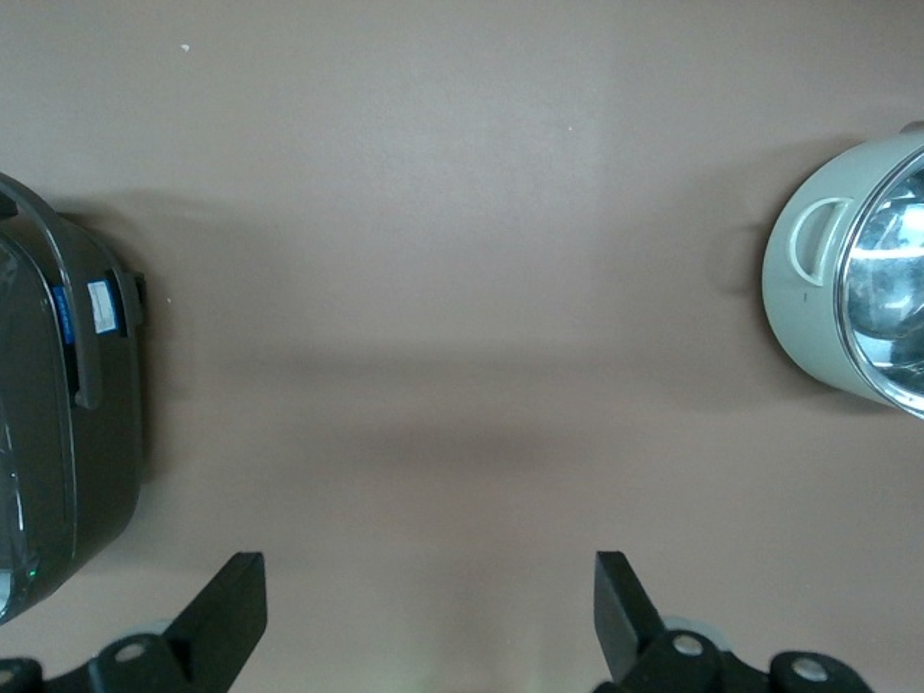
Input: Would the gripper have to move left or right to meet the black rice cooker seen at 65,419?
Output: left
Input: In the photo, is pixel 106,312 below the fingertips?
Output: no
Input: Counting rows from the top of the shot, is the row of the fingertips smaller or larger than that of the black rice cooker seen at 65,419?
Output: larger
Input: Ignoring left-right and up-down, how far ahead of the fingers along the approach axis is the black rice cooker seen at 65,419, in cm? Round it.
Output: 29
